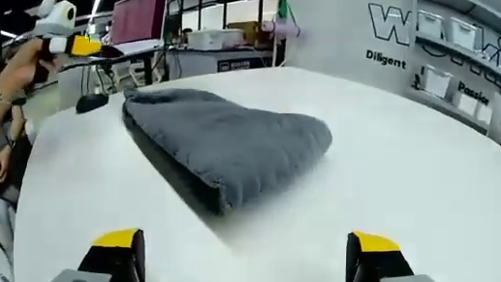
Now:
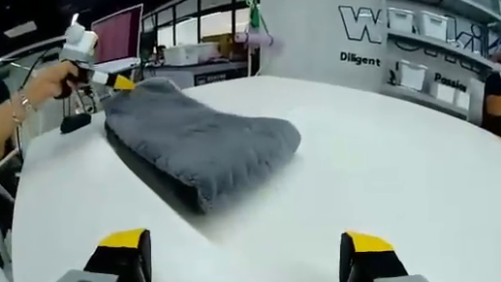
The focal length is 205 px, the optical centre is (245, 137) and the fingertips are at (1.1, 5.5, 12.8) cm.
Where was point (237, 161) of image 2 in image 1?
[268, 164]
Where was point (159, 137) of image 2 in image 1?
[180, 127]
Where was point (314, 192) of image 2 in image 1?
[342, 199]
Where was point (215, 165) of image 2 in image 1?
[241, 167]
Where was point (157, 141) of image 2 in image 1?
[177, 133]
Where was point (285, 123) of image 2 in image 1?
[316, 121]
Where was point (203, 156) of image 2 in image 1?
[228, 153]
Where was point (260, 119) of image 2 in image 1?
[289, 115]
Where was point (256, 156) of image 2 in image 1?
[288, 159]
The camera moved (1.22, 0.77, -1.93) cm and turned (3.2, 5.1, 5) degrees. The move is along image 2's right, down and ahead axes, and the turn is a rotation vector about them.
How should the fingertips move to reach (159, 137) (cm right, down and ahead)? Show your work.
In image 1: (180, 127)
Lens distortion: small
Corrected for the turn = (180, 127) rotated by (-3.2, -5.1, -5) degrees = (159, 145)
Shift in y = 145 - 137 = 8 px, too small to triangulate
Depth ~ 24.5 cm
Right of the camera ~ -11.0 cm
Down from the camera ~ 0.0 cm
Offset = (right, down, depth) - fingertips = (-11.0, 0.0, 24.5) - (1.1, 5.5, 12.8) = (-12.1, -5.5, 11.7) cm
If I closed now, would that point be between the fingertips? no
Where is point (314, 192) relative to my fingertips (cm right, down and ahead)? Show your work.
In image 1: (342, 199)
Lens distortion: too large to triangulate
Depth ~ 21.8 cm
Right of the camera ~ 7.8 cm
Down from the camera ~ 6.3 cm
Offset = (right, down, depth) - fingertips = (7.8, 6.3, 21.8) - (1.1, 5.5, 12.8) = (6.7, 0.8, 9.0) cm
If I closed now, would that point be between the fingertips? no
